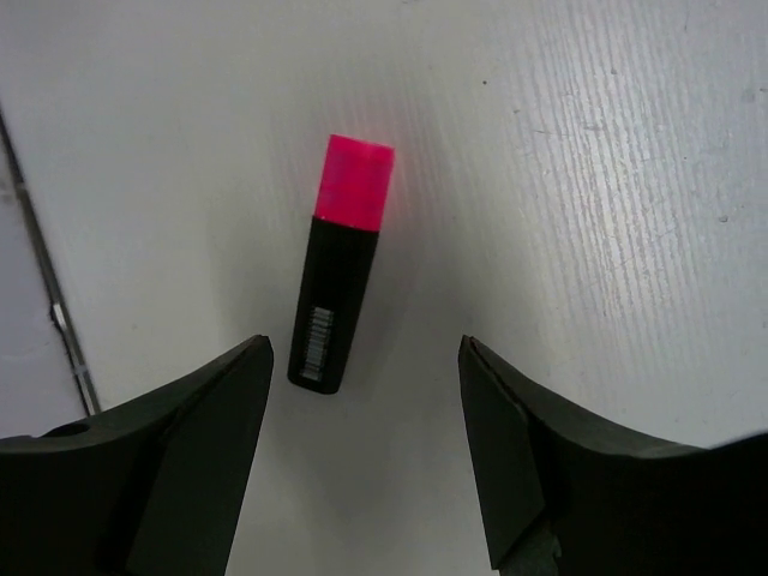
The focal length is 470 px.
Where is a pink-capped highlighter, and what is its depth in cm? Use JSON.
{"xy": [358, 167], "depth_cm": 17.4}
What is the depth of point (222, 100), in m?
0.198
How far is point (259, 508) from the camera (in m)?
0.232
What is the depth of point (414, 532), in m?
0.214
